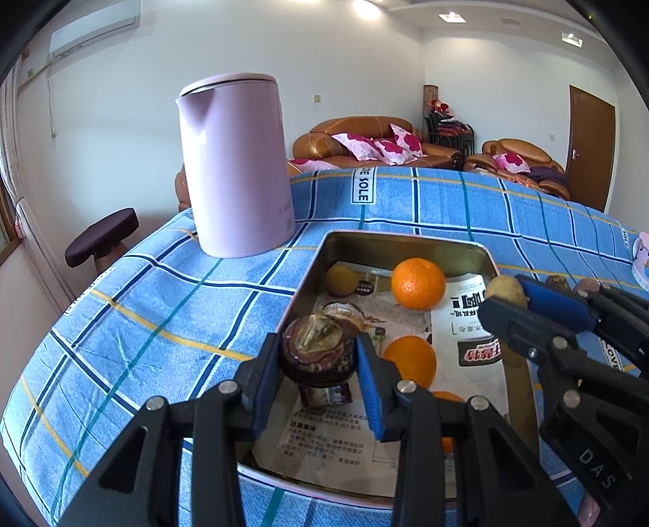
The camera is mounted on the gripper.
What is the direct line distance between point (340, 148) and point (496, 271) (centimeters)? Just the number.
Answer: 222
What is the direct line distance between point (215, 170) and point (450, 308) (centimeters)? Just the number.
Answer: 26
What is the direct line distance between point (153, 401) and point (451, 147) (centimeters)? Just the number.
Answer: 403
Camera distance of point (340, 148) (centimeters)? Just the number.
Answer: 204
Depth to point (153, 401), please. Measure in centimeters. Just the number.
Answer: 6
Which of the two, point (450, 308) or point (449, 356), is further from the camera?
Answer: point (450, 308)
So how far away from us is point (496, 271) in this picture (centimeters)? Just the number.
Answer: 16
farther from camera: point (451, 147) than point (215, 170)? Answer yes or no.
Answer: yes
